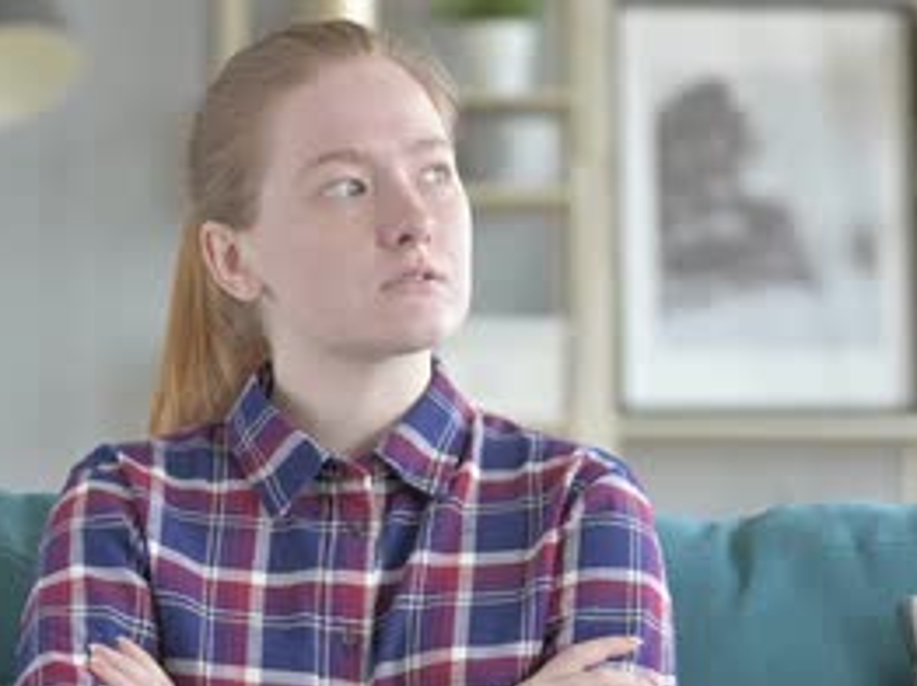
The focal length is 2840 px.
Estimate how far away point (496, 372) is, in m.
5.273
